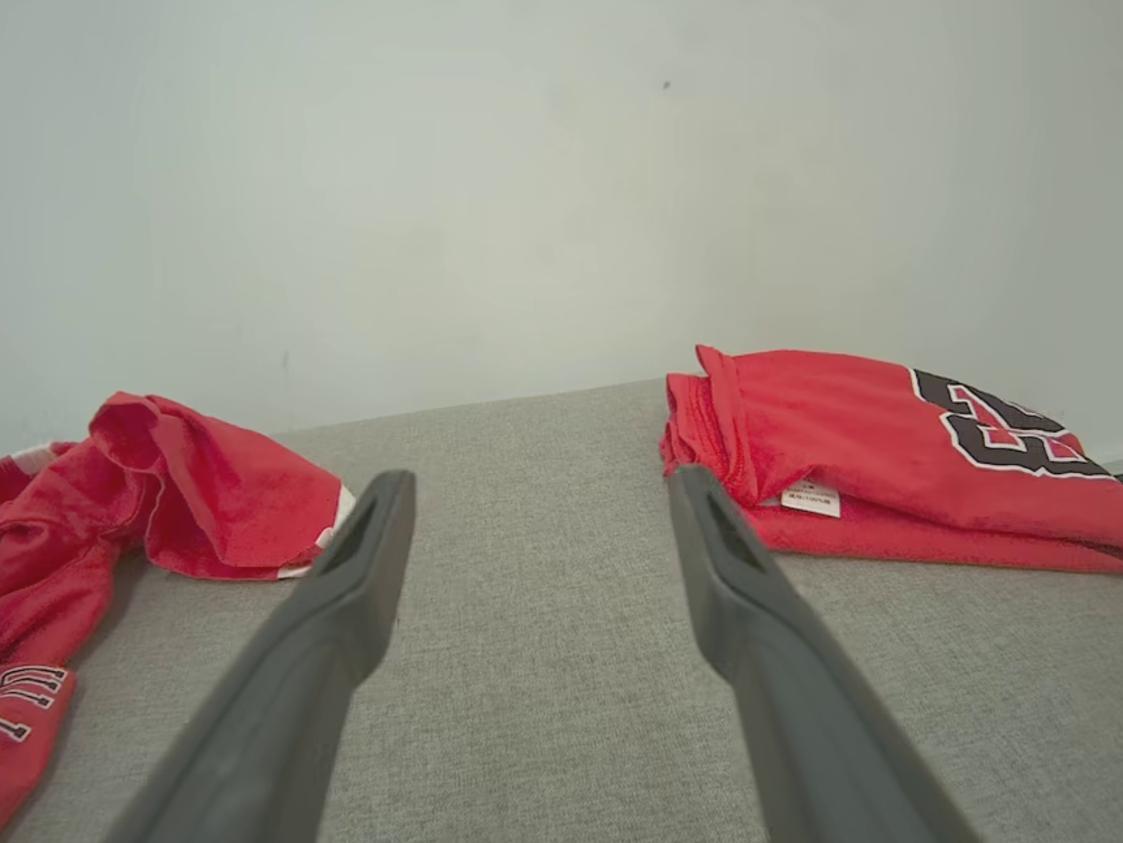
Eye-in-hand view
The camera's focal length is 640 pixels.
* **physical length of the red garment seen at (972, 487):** 8.0 inches.
